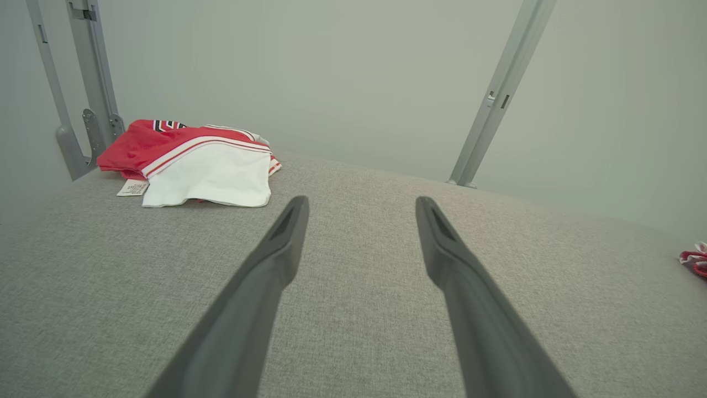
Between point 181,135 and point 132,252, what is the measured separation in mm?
166

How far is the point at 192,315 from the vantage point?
0.194m

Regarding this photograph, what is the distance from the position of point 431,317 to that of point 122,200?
332 millimetres

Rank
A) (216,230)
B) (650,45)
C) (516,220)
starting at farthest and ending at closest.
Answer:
(650,45)
(516,220)
(216,230)

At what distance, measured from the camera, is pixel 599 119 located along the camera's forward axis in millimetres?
696

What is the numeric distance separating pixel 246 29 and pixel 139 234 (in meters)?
0.563

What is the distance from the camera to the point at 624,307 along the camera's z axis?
27.8 centimetres

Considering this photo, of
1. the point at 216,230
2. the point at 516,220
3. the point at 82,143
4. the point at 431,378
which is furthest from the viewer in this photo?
the point at 82,143

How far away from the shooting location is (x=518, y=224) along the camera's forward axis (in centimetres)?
38.4

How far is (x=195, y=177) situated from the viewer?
29.8cm

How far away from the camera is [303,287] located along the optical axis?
22.9 centimetres

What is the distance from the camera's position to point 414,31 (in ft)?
2.008

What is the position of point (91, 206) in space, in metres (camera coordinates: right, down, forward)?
(-0.272, 0.018, 0.271)

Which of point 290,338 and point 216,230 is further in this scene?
point 216,230

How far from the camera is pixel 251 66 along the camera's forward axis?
66.4cm

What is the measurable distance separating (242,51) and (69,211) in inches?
20.70

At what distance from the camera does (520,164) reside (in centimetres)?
77.2

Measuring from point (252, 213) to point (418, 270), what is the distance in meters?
0.186

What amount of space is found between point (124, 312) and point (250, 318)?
0.646 feet

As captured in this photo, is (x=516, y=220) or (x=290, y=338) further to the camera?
(x=516, y=220)

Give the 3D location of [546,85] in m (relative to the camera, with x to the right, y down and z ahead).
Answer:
(0.486, -0.259, 0.665)

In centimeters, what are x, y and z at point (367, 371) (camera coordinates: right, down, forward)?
(1.0, 12.7, 18.5)

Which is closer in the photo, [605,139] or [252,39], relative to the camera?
[252,39]
